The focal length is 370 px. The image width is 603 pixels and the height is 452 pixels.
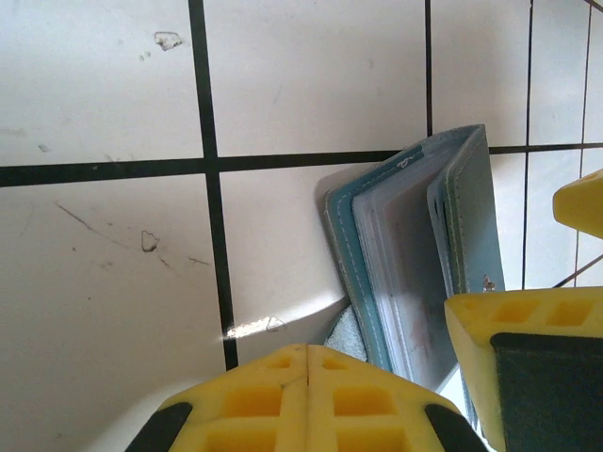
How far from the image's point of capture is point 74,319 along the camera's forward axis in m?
0.081

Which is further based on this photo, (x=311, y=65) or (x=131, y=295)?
(x=311, y=65)

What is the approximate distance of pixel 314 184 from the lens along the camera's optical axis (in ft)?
0.394

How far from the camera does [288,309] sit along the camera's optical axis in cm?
11.8

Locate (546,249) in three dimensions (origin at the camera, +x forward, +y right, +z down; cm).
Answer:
(25.1, 16.8, 1.4)

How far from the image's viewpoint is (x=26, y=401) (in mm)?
77

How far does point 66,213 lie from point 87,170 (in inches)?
0.40

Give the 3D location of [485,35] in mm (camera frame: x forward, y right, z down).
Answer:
(177, 89, -93)

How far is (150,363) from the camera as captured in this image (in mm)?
92

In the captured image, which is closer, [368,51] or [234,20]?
[234,20]

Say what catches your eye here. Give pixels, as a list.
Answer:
- clear sleeves (405, 273)

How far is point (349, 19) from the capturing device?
0.123m

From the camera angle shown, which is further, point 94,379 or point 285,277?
point 285,277

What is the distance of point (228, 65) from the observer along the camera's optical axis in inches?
3.87

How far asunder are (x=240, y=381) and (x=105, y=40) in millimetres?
77

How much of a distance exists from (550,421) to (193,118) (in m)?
0.102

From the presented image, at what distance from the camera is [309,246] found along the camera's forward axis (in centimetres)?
12.1
